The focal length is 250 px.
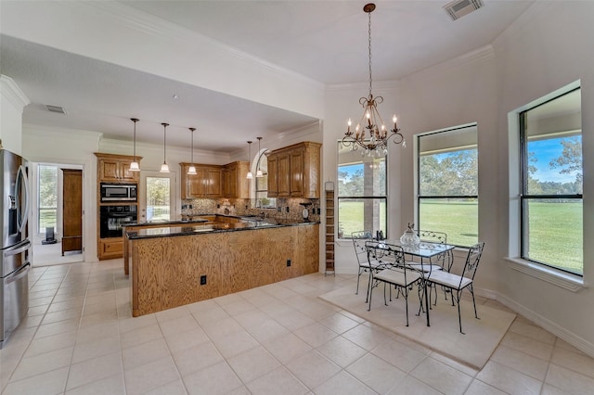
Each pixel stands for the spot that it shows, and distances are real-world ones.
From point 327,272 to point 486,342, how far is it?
2.62 metres

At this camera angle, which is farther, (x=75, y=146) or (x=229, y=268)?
(x=75, y=146)

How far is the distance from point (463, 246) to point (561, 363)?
1.84 m

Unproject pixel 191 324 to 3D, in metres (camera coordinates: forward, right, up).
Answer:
(2.86, -1.20, -1.45)

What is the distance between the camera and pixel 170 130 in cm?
555

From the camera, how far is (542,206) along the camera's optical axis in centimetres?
297

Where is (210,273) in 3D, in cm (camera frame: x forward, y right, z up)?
(362, -125, -109)

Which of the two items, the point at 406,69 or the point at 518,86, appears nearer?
the point at 518,86

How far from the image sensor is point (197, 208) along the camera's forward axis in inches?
307

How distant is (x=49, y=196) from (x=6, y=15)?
27.0 ft

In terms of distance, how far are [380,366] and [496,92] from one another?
3736 millimetres

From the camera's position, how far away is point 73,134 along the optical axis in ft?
17.9

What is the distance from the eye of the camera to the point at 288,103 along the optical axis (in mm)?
4156

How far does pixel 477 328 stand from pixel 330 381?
182cm

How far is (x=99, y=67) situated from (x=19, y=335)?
2.97m

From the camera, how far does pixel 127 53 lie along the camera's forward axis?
9.00 ft

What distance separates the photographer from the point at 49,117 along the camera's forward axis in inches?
180

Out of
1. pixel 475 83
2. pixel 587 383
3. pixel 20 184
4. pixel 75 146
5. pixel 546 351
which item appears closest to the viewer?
pixel 587 383

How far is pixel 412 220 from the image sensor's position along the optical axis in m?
4.31

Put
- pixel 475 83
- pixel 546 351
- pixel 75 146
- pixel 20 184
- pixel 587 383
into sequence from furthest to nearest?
1. pixel 75 146
2. pixel 475 83
3. pixel 20 184
4. pixel 546 351
5. pixel 587 383

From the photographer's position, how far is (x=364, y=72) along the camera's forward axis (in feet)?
13.6

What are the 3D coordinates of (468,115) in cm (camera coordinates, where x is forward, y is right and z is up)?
(371, 253, 121)

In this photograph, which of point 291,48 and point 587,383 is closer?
point 587,383
